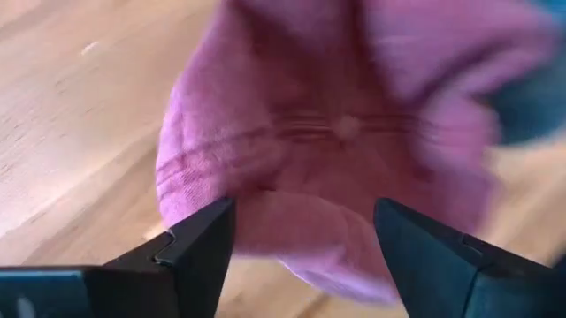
Range to the spot at pixel (149, 306)?
Answer:
~1.9 inches
Need to know the nearer one: the spot at pixel (552, 267) or the spot at pixel (250, 202).
Answer:
the spot at pixel (250, 202)
For this image, determine the depth of the spot at pixel (335, 264).
Answer:
~4.8 inches
The spot at pixel (392, 92) closer than the spot at pixel (64, 138)?
Answer:
no
Find the depth of the spot at pixel (57, 47).
Answer:
~4.9 inches
Compute the norm of the vector from the spot at pixel (335, 264) to the spot at pixel (57, 47).
Answer:
~6.1 inches
